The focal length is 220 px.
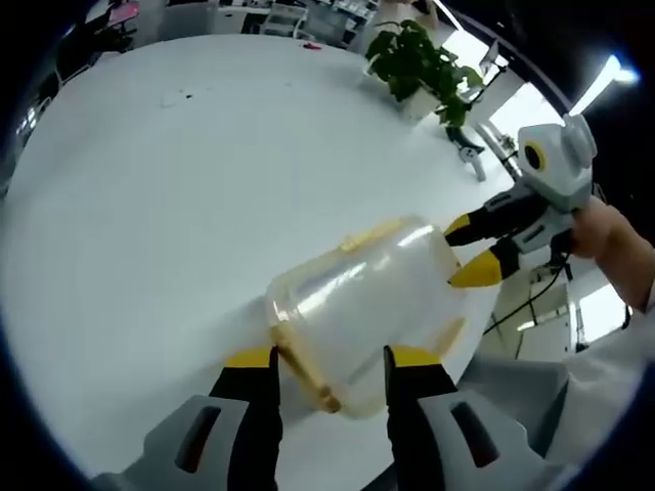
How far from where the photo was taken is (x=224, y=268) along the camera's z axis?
17.6 cm

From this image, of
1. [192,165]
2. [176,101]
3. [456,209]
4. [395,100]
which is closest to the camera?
[192,165]

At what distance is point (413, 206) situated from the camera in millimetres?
336

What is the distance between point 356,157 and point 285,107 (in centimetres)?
15.5

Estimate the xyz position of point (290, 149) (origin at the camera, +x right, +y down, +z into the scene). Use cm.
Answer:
(-5.9, -13.2, 27.3)

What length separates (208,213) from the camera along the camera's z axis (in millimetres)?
189

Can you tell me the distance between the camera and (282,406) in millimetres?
144

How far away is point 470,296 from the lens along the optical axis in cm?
31.0

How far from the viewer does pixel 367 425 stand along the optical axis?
161 mm

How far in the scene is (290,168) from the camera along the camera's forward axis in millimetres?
258

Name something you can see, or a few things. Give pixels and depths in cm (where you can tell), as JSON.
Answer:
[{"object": "clear plastic food container", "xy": [363, 312]}, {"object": "desk", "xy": [184, 205], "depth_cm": 18.0}]

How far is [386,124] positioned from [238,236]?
0.435 m

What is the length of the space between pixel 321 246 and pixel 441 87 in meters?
0.565

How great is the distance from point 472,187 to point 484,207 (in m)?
0.451

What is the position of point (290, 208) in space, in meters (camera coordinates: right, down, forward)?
(-0.047, -0.042, 0.232)

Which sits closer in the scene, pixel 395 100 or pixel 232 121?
pixel 232 121

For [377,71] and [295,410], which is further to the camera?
[377,71]

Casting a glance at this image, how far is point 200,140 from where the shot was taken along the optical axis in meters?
0.218
